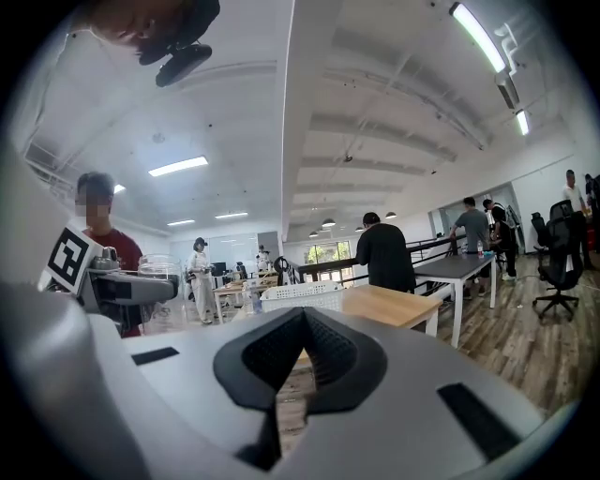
**What depth does the camera see the spot at pixel (x=272, y=126) at?**
2.32 meters

**The spot at pixel (x=369, y=130): more than 5 meters from the lens or not? Yes or no?**
no

**Please identify which of the spot at pixel (x=367, y=112) and the spot at pixel (x=422, y=157) is nearest the camera.**
the spot at pixel (x=367, y=112)

**What distance separates the spot at pixel (x=274, y=122) from the camera?**
2.24 meters

**The spot at pixel (x=379, y=165) is less than 2 meters from camera, true? Yes or no?**
no

